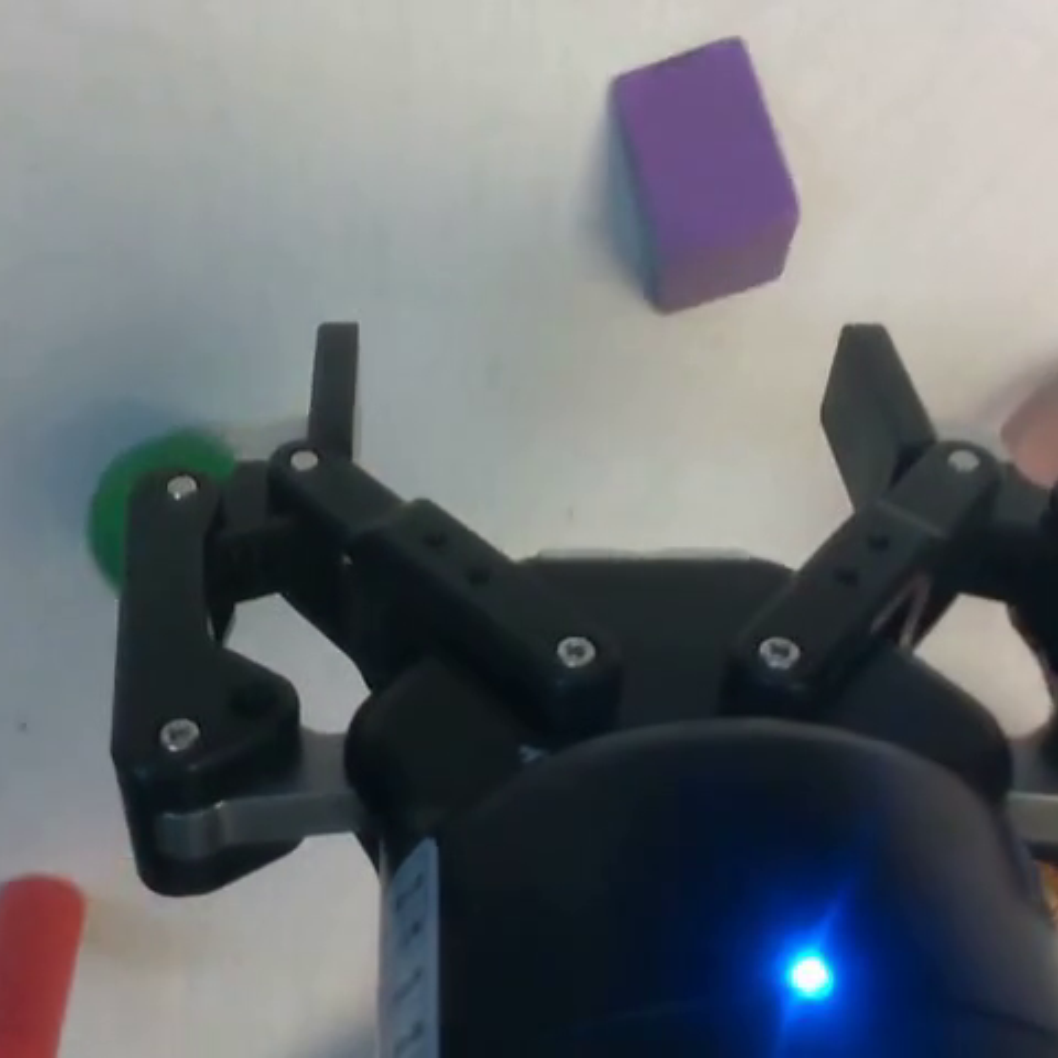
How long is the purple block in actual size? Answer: 54 millimetres.
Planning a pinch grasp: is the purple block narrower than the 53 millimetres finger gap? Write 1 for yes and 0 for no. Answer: 1
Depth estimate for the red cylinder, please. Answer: 398 millimetres.
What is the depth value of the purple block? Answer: 276 millimetres.
